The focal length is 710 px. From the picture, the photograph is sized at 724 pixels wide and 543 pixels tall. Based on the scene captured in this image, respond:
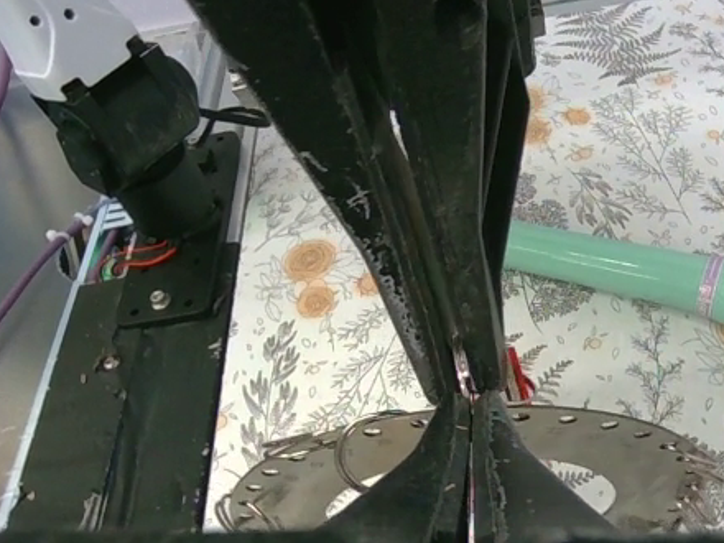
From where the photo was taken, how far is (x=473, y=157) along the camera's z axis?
0.436 feet

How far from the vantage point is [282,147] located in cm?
63.1

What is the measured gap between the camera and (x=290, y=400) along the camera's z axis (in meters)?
0.458

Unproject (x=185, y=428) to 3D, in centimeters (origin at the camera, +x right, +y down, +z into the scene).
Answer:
(-10.9, 10.0, 46.5)

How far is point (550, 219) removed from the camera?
0.499 meters

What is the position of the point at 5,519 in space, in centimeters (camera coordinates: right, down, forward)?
(-21.2, 15.0, 45.6)

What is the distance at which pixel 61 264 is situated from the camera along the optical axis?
60.1 centimetres

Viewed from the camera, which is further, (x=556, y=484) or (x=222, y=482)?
(x=222, y=482)

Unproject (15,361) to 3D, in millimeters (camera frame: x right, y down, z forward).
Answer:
(-241, 65, 542)

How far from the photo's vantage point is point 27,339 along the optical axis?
21.81 inches

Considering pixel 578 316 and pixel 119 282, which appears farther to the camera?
pixel 119 282

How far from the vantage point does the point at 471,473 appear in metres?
0.101

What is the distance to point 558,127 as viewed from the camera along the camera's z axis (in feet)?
1.838

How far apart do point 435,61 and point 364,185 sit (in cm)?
2.6

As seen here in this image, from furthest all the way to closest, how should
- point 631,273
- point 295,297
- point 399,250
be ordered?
1. point 295,297
2. point 631,273
3. point 399,250

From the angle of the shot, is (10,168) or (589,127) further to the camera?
(10,168)

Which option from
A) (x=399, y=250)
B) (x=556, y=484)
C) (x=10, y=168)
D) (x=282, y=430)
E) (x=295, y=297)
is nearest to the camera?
(x=556, y=484)

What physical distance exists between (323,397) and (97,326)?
0.189 metres

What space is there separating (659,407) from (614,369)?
3.6 centimetres

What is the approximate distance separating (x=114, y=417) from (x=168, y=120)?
0.641ft

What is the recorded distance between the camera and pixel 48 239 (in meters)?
0.614

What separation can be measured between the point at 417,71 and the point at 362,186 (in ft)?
0.078

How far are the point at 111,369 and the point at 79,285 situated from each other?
95mm
